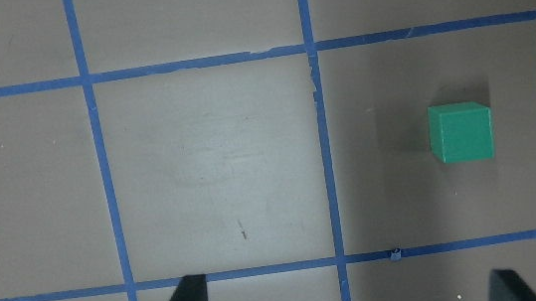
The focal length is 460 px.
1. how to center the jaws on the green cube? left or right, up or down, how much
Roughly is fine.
Right: 13 cm / up: 1 cm.
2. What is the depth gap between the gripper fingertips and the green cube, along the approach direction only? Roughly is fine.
28 cm.
